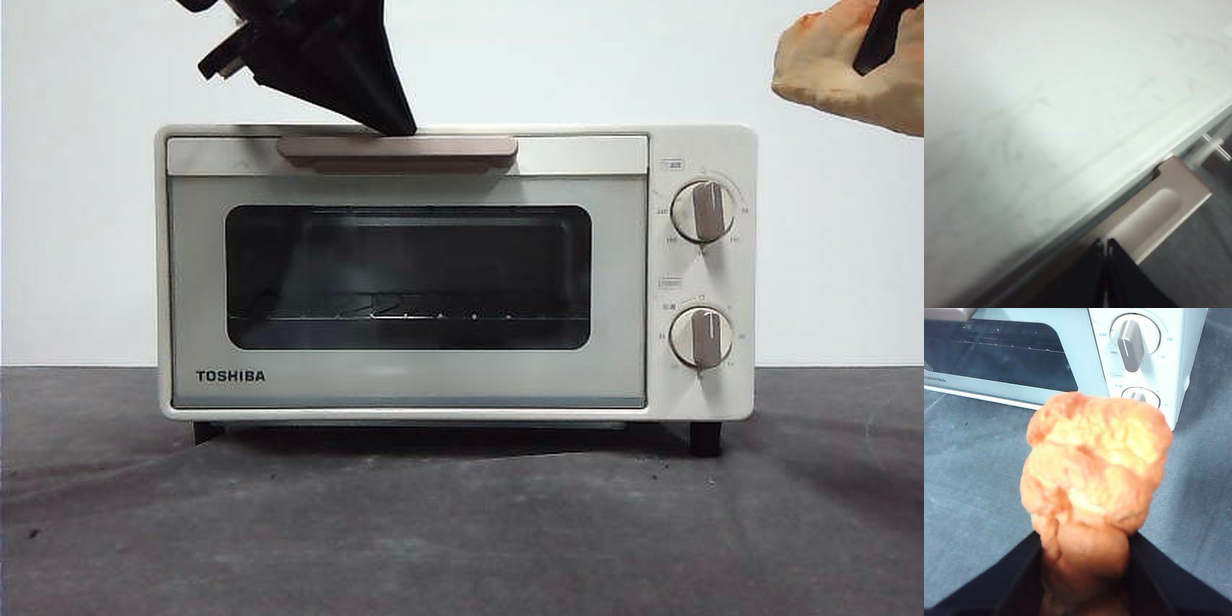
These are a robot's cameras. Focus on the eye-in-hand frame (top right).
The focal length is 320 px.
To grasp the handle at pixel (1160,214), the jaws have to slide right.
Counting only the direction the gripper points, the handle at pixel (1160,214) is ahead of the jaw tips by 19 mm.
